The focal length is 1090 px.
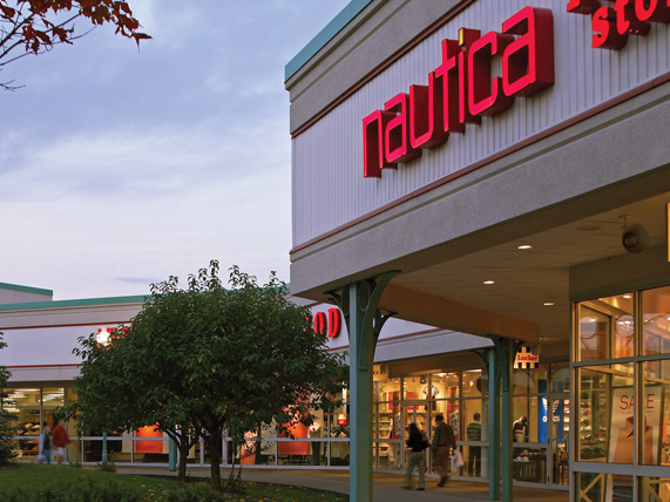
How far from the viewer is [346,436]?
118 feet

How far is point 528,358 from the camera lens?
2396 centimetres

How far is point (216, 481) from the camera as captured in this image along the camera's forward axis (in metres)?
23.3

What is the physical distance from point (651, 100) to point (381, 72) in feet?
19.4

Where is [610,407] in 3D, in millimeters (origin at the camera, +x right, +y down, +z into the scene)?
(3449, 1959, 13714)

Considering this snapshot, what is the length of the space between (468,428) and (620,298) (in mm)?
17648

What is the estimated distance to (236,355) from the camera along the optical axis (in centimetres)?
2102

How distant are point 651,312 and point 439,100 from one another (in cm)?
377

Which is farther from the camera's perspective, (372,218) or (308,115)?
(308,115)

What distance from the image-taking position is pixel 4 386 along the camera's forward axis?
90.2 feet

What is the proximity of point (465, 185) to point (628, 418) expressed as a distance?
416cm

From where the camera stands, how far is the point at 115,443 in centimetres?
4124

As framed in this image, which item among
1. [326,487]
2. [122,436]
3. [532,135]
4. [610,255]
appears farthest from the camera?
[122,436]

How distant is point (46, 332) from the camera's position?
139 ft

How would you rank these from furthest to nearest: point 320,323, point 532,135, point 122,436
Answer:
point 122,436, point 320,323, point 532,135

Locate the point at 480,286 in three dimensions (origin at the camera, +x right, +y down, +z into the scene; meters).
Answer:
(2.15, 0.53, 16.17)

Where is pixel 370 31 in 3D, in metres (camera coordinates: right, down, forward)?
(0.46, -2.85, 14.11)

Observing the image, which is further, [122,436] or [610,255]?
[122,436]

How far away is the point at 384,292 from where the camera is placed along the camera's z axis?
15620 millimetres

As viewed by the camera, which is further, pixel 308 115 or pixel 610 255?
pixel 308 115

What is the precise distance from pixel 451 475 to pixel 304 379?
416 inches

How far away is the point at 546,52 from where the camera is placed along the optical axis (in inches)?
385

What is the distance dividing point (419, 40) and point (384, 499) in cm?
1333
